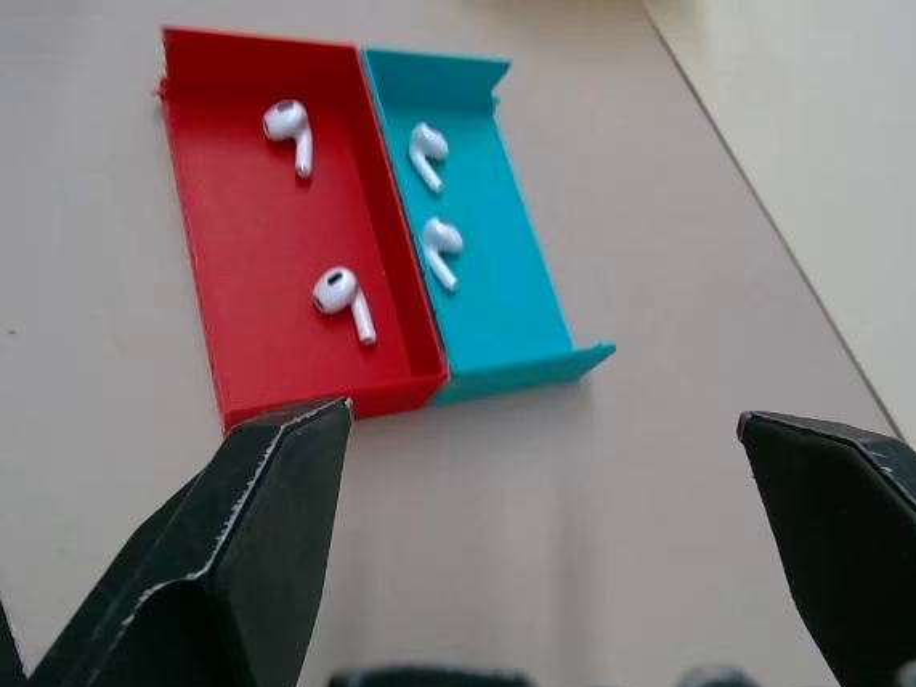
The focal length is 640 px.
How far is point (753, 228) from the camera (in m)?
0.371
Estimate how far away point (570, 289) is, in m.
0.295
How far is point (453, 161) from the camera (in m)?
0.292
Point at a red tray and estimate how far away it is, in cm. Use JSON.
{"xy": [265, 231], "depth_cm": 24.5}
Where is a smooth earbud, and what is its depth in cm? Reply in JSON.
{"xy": [429, 143], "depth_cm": 28.0}
